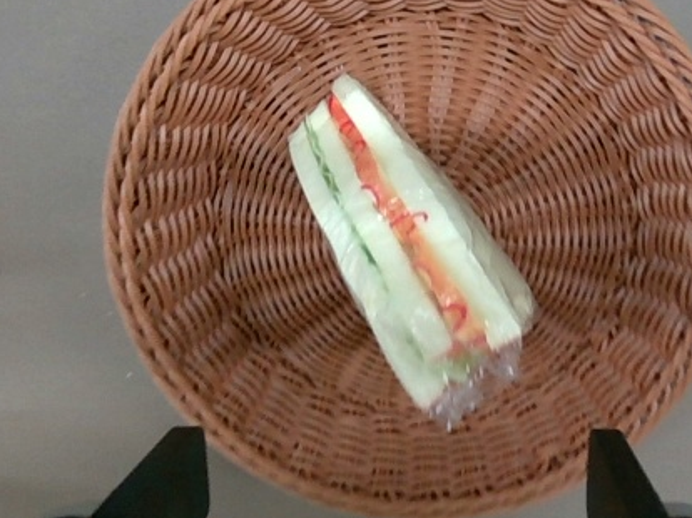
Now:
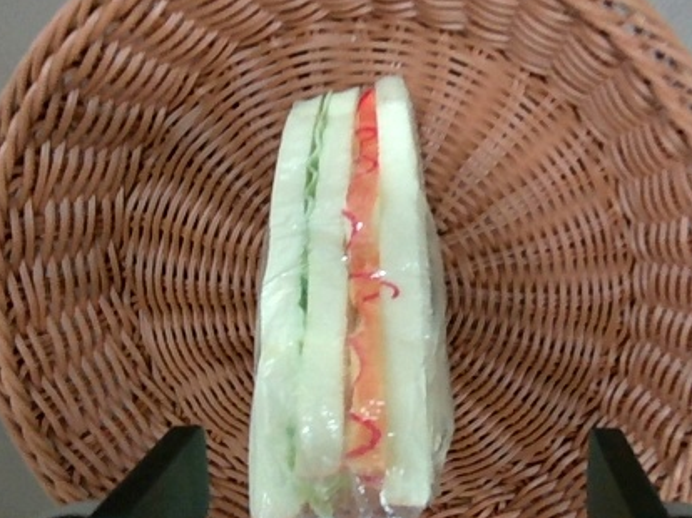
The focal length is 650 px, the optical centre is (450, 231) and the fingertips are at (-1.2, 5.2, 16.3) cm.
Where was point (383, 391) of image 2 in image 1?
[451, 279]
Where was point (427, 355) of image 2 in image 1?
[469, 242]
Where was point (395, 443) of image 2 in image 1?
[478, 307]
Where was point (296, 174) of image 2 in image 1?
[318, 184]
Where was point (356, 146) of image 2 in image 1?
[345, 139]
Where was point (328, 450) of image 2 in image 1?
[436, 333]
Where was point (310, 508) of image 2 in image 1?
[448, 377]
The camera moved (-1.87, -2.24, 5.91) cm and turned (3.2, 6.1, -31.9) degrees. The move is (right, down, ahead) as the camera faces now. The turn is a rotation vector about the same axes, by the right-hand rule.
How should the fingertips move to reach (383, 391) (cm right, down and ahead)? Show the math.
In image 1: (451, 279)
Lens distortion: small
Without the rotation = (451, 279) rotated by (-3.2, -6.1, 31.9) degrees = (349, 289)
Shift in y = 289 − 391 = -102 px
Pixels from centre = 289 − 231 = 58 px
Depth = (focal length × move down − pixels from centre × move ahead) ÷ shift = (650 × (-2.24) − 58 × 5.91) ÷ (-102) = (-1456 − 342.78) ÷ (-102) = -1798.78 ÷ (-102) = 17.6 cm
Right of the camera = (x − centre x) × depth ÷ focal length = (383 − 450) × 17.6 ÷ 650 = -1.8 cm
Down from the camera = (y − centre y) × depth ÷ focal length = (391 − 231) × 17.6 ÷ 650 = 4.3 cm
Offset = (right, down, depth) − fingertips = (-1.8, 4.3, 17.6) − (-1.2, 5.2, 16.3) = (-0.6, -0.9, 1.3) cm
If I closed now, would that point be between the fingertips? maybe
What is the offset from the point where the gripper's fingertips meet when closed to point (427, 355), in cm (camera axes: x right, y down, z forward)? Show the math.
In image 1: (469, 242)
Lens distortion: small
Without the rotation = (469, 242) rotated by (-3.2, -6.1, 31.9) degrees = (385, 266)
Shift in y = 266 − 355 = -89 px
Pixels from centre = 266 − 231 = 35 px
Depth = (focal length × move down − pixels from centre × move ahead) ÷ shift = (650 × (-2.24) − 35 × 5.91) ÷ (-89) = (-1456 − 206.85) ÷ (-89) = -1662.85 ÷ (-89) = 18.7 cm
Right of the camera = (x − centre x) × depth ÷ focal length = (427 − 450) × 18.7 ÷ 650 = -0.7 cm
Down from the camera = (y − centre y) × depth ÷ focal length = (355 − 231) × 18.7 ÷ 650 = 3.6 cm
Offset = (right, down, depth) − fingertips = (-0.7, 3.6, 18.7) − (-1.2, 5.2, 16.3) = (0.5, -1.6, 2.4) cm
If I closed now, would that point be between the fingertips? no
